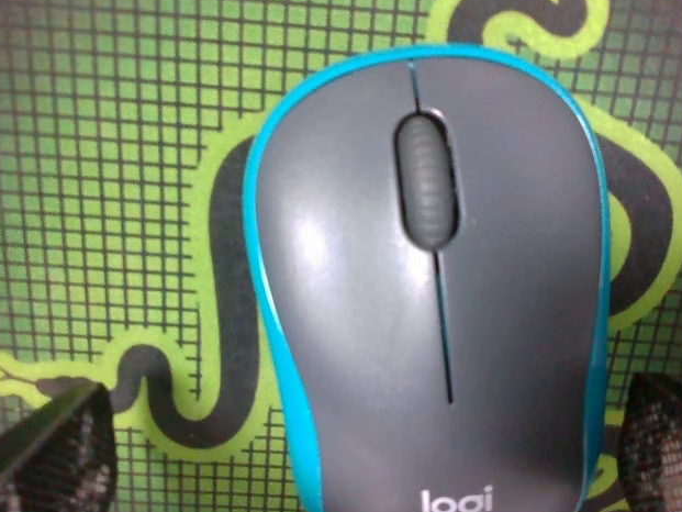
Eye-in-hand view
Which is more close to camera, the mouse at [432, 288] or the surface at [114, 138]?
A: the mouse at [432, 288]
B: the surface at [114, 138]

A: the mouse at [432, 288]

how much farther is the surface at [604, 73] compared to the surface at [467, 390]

0.024 meters

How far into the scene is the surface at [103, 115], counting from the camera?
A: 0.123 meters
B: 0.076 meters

A: 0.123 meters

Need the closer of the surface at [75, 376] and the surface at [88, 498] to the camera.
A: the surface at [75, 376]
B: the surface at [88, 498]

B: the surface at [88, 498]

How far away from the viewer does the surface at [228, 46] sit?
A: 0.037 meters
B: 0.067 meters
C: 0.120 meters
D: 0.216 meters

C: 0.120 meters

